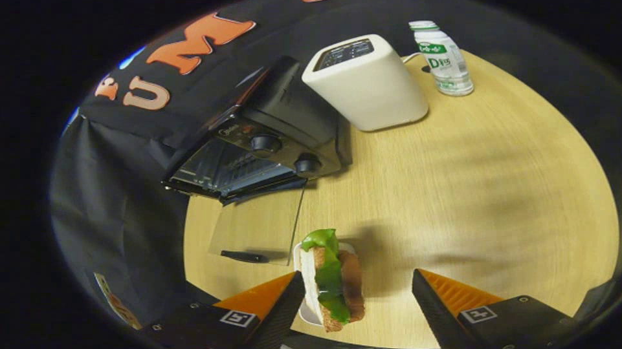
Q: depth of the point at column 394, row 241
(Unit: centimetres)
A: Estimated at 23 centimetres.
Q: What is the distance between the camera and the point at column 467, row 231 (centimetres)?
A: Approximately 18 centimetres.
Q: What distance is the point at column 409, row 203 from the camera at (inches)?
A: Its depth is about 9 inches.
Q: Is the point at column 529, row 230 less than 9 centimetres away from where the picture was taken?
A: no
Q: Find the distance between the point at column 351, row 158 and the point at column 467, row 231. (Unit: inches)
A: Roughly 8 inches.
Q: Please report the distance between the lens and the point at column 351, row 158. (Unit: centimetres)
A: About 33 centimetres.
